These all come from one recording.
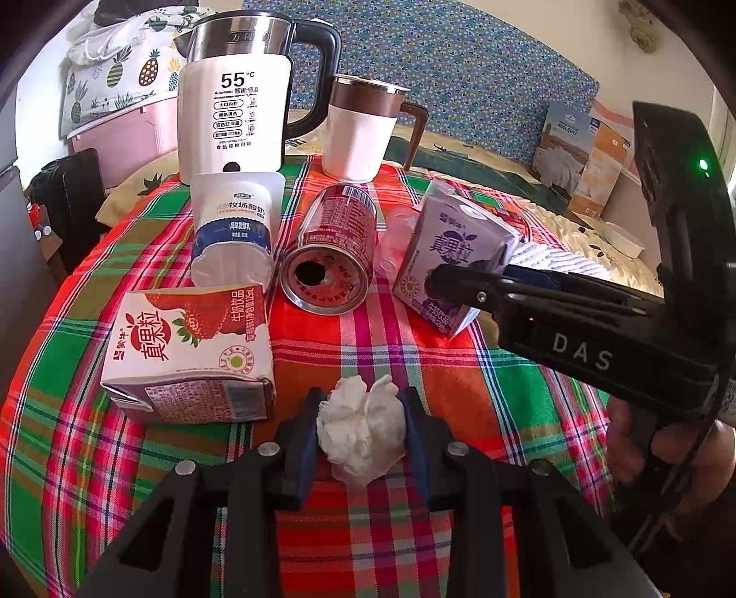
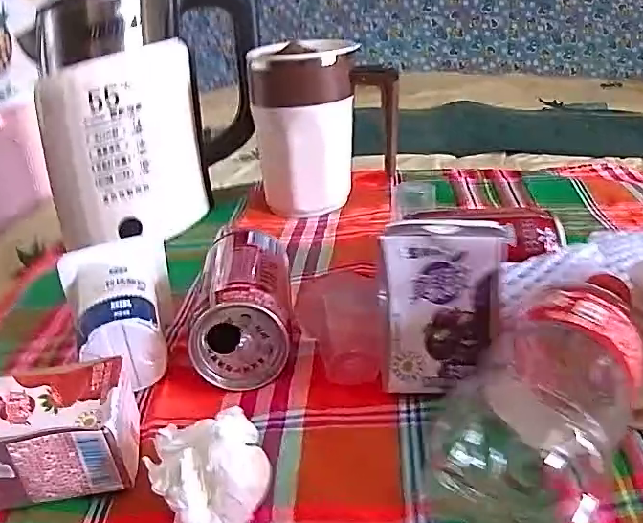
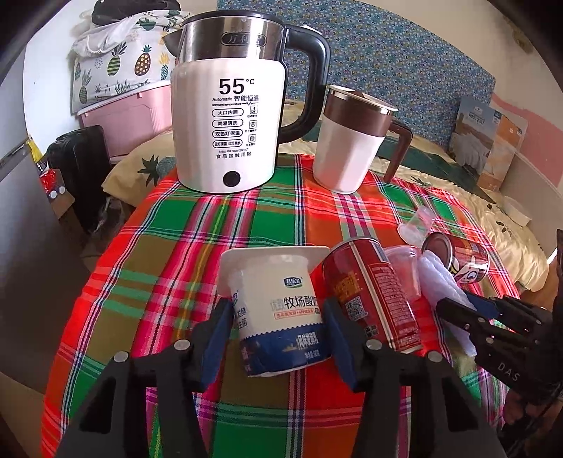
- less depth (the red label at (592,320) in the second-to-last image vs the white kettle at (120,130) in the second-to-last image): the red label
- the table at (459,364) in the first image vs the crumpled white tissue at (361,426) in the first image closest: the crumpled white tissue
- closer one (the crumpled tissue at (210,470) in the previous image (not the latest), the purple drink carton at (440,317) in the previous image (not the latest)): the crumpled tissue
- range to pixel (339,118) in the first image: 26.0 cm
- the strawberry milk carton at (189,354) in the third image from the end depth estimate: 9.2 cm
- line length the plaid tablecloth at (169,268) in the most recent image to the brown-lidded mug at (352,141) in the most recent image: 23.4 cm
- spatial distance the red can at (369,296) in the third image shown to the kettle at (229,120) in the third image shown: 20.2 cm
